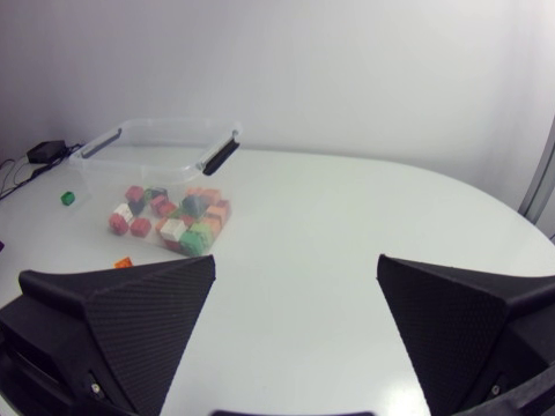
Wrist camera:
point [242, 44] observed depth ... 23.3 inches.
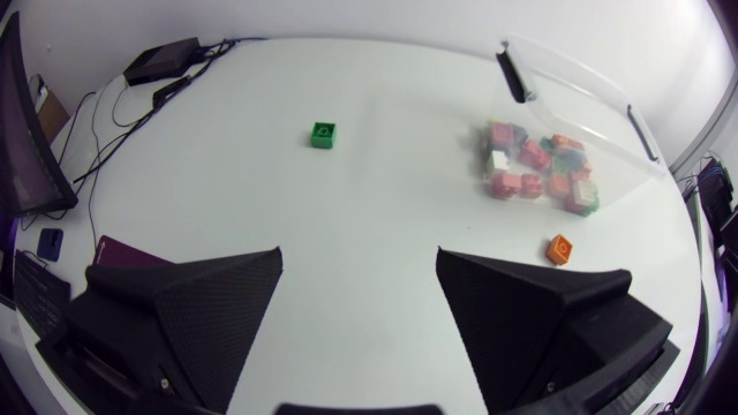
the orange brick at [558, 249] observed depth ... 10.9 inches.
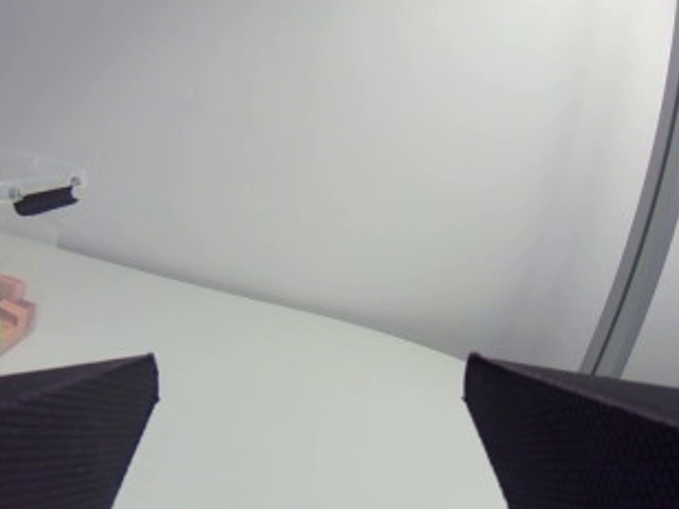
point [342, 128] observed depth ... 30.5 inches.
